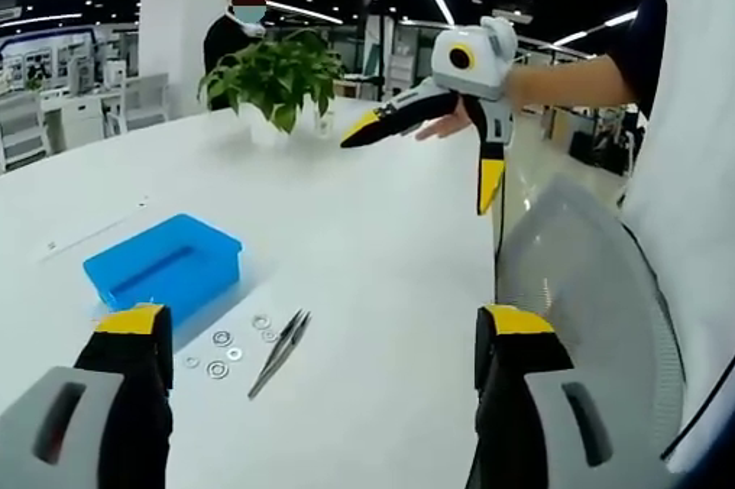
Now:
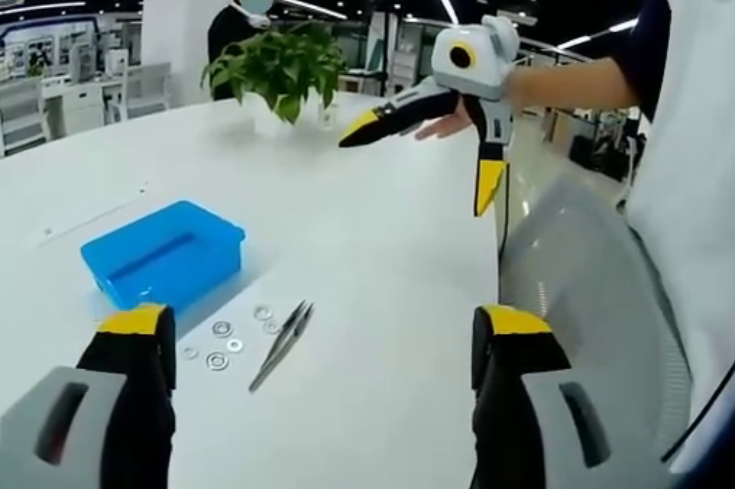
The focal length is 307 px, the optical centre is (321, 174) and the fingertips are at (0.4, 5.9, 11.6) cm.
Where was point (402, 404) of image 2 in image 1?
[399, 408]
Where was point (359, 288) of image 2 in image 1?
[356, 295]
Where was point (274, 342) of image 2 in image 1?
[272, 350]
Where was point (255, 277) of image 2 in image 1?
[253, 287]
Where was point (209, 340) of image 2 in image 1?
[209, 349]
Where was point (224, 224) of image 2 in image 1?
[222, 237]
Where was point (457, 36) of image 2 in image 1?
[456, 38]
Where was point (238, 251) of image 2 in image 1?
[235, 262]
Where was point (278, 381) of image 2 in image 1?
[276, 387]
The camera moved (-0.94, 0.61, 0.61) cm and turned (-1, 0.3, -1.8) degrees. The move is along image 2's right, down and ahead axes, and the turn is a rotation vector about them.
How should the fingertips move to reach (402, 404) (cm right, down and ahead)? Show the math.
In image 1: (399, 408)
Lens distortion: too large to triangulate
Depth by eye: about 19.6 cm
Right of the camera: about 6.8 cm
Down from the camera: about 19.2 cm
Offset = (right, down, depth) - fingertips = (6.8, 19.2, 19.6) - (0.4, 5.9, 11.6) = (6.4, 13.3, 8.0) cm
Between the fingers? no
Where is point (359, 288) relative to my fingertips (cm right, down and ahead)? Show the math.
In image 1: (356, 295)
Lens distortion: small
With the camera's turn undone = (356, 295) rotated by (1, -0.3, 1.8) degrees = (350, 290)
Disparity in x = 350 - 359 = -9 px, too small to triangulate
Depth by eye: about 33.6 cm
Right of the camera: about 4.4 cm
Down from the camera: about 13.2 cm
Offset = (right, down, depth) - fingertips = (4.4, 13.2, 33.6) - (0.4, 5.9, 11.6) = (4.0, 7.3, 22.0) cm
Between the fingers? no
